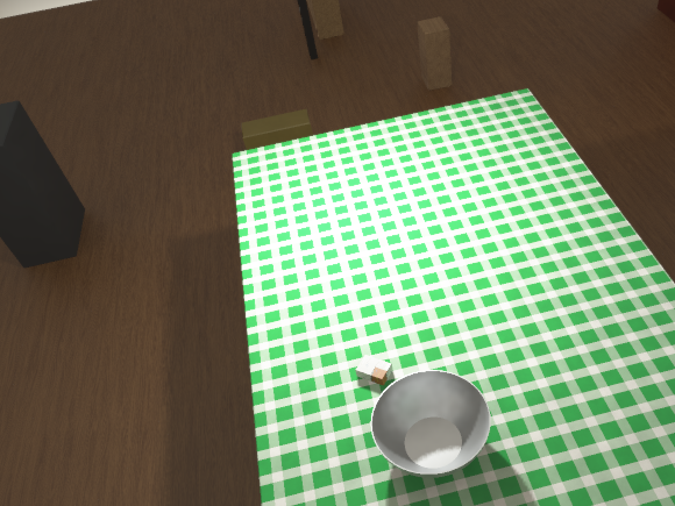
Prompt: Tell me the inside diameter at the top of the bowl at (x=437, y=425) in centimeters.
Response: 18.5 cm

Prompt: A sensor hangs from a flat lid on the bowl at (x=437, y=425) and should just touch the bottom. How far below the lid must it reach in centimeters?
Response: 7.2 cm

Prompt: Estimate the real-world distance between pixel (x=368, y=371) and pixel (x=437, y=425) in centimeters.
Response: 16.1 cm

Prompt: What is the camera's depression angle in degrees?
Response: 42°

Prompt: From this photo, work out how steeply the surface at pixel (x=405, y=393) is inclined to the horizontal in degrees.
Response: 61°

